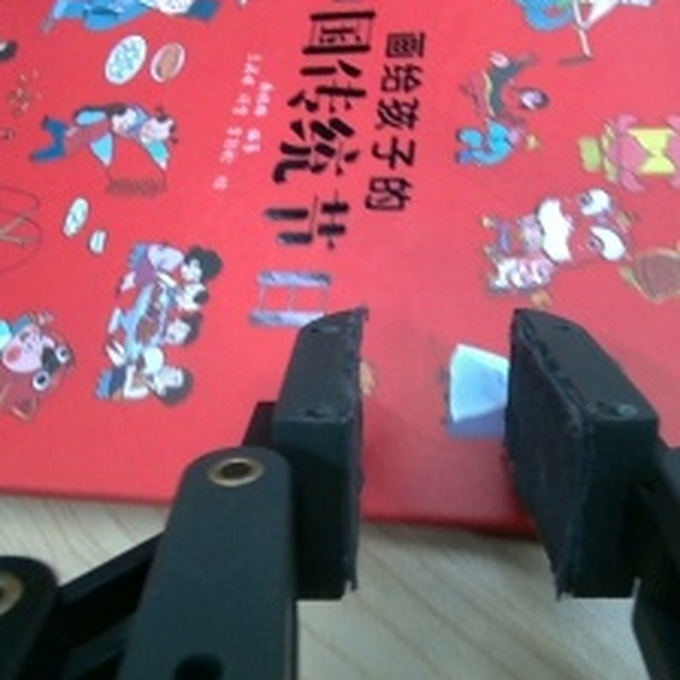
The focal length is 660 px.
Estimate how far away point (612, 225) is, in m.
0.13
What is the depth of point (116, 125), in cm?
15.8
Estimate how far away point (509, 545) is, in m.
0.11
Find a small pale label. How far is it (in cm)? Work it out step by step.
Location: (479, 388)
Edge pixels: (477, 349), (477, 433)
Size in pixels = 433 - 349 = 84 px
True size ≈ 1.5 cm
Depth = focal length · true size / size in pixels = 660 · 1.5 / 84 = 11.8 cm
